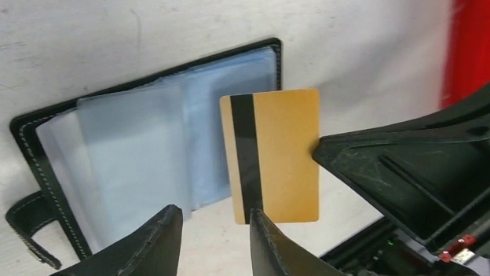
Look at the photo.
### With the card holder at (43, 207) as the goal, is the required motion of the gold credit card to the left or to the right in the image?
Left

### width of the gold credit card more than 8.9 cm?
No

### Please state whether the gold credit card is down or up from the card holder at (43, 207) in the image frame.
Up

